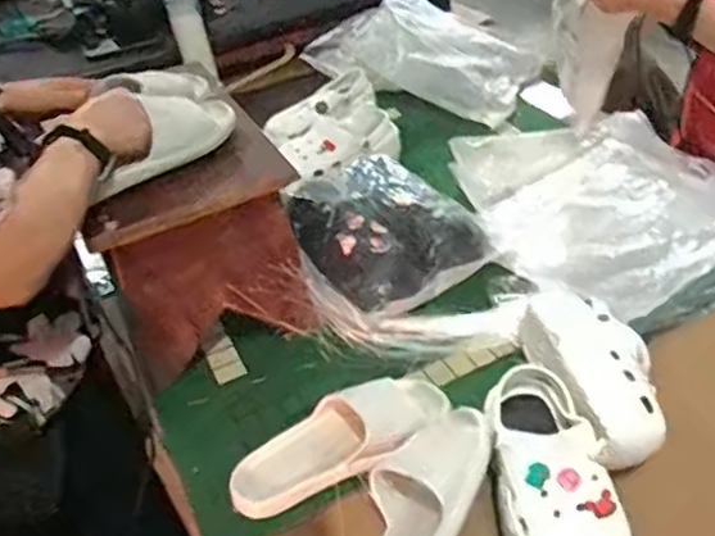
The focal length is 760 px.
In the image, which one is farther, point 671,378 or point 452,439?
point 671,378

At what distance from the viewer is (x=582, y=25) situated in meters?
1.099

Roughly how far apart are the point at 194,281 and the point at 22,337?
224mm

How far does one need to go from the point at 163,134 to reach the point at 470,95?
0.689 meters

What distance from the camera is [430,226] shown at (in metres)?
1.049

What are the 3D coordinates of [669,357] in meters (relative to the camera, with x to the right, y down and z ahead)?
(0.399, 0.113, 0.954)

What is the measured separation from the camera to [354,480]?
33.84 inches

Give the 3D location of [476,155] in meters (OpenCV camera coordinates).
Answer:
(0.197, -0.185, 1.227)

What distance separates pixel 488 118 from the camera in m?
1.400

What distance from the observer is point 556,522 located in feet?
2.365

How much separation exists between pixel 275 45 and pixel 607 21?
2.610 ft

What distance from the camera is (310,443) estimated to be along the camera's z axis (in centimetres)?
87.5

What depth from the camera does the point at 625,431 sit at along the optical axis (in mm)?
757

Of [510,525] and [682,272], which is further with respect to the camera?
[682,272]

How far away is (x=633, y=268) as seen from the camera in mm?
1038

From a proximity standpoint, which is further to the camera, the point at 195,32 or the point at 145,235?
the point at 195,32

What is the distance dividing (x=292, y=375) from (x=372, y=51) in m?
0.716

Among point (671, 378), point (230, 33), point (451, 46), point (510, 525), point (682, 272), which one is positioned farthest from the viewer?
point (230, 33)

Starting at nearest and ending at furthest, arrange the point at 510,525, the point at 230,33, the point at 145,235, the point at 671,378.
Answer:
1. the point at 510,525
2. the point at 145,235
3. the point at 671,378
4. the point at 230,33

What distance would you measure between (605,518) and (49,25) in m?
1.511

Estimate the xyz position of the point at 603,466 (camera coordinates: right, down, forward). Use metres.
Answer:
(0.244, 0.195, 0.746)

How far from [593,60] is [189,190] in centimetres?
64.0

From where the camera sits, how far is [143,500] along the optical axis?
1032 mm
